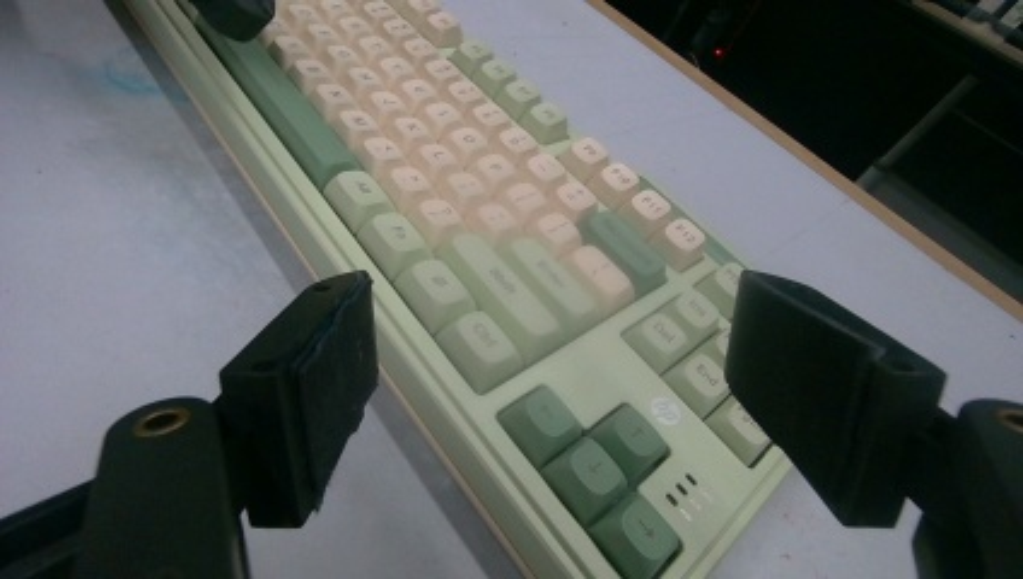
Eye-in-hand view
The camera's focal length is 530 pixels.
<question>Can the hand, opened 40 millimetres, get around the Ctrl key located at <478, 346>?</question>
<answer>yes</answer>
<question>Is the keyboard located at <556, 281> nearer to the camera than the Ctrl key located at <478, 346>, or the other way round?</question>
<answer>The Ctrl key sits closer.</answer>
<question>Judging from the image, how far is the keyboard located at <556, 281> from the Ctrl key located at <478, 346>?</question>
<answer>Estimated: 41 millimetres.</answer>
